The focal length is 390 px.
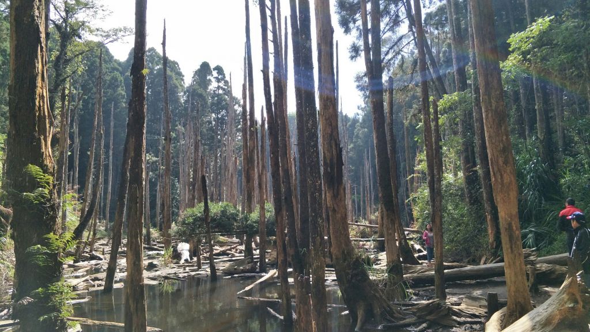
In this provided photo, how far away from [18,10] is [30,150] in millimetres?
2014

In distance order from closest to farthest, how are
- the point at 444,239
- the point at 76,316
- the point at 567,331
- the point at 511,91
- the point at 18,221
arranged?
the point at 567,331 → the point at 18,221 → the point at 76,316 → the point at 444,239 → the point at 511,91

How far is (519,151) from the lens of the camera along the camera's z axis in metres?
13.5

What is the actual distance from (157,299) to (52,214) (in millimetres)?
6800

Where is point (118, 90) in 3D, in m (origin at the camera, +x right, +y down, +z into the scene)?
(-18.24, -7.79, 40.78)

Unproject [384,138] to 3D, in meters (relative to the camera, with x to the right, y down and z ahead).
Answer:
(2.49, -0.76, 10.94)

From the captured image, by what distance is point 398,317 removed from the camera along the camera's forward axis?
740 centimetres

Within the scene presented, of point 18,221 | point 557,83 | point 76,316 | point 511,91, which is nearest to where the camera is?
point 18,221

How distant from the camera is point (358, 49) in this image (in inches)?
761

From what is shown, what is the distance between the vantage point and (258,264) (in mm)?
16172

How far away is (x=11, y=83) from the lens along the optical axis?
18.1ft

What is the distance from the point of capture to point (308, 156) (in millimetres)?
5832

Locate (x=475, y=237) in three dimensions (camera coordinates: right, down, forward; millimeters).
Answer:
(5740, 2279, 12508)

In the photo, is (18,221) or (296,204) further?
(296,204)

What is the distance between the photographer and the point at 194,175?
76.7 feet

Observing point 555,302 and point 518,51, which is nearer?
point 555,302

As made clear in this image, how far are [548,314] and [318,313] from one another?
300 cm

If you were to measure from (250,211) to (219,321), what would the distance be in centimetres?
782

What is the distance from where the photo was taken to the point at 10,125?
5504 millimetres

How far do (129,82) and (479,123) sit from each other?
148ft

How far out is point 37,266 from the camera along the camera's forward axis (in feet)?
17.7

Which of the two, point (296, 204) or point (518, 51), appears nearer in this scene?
point (518, 51)

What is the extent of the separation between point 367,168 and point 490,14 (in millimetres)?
38133
